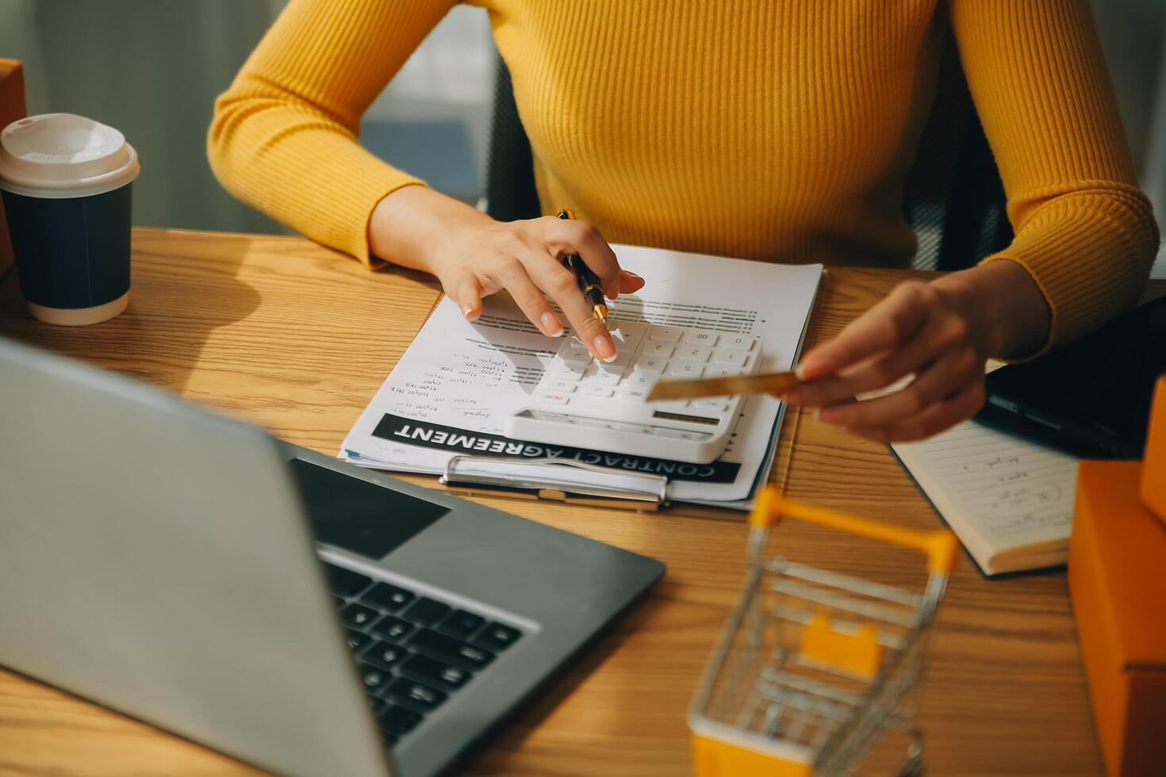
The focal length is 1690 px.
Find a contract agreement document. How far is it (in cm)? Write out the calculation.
Location: (515, 357)
Endpoints: (354, 424), (803, 337)
Size in the image = √((803 − 354)² + (424 − 337)²) = 457 px
Real size ≈ 24.2 cm
Depth = focal length × real size ÷ size in the image = 1690 × 24.2 ÷ 457 = 89.5 cm
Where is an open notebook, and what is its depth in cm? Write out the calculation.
Location: (999, 495)
Endpoints: (893, 444), (1068, 544)
Size in the image = √((1068 − 893)² + (544 − 444)²) = 202 px
Real size ≈ 9.4 cm
Depth = focal length × real size ÷ size in the image = 1690 × 9.4 ÷ 202 = 78.6 cm
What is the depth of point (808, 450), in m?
0.84
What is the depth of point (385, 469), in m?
0.82
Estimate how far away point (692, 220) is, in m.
1.15
